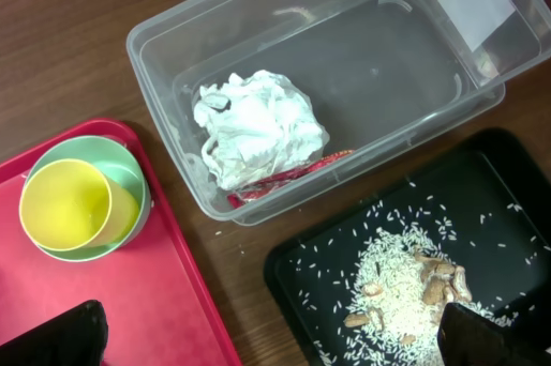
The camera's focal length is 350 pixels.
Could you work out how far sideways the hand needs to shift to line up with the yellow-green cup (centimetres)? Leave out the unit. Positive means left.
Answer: 18.5
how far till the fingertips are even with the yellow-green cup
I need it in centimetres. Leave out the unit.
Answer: 21.9
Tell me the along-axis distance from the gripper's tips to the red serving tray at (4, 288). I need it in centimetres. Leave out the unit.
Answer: 20.8
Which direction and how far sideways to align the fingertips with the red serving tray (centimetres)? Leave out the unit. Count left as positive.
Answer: 27.7
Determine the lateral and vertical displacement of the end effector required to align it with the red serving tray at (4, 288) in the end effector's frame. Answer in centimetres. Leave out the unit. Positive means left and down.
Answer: 27.7, 16.7
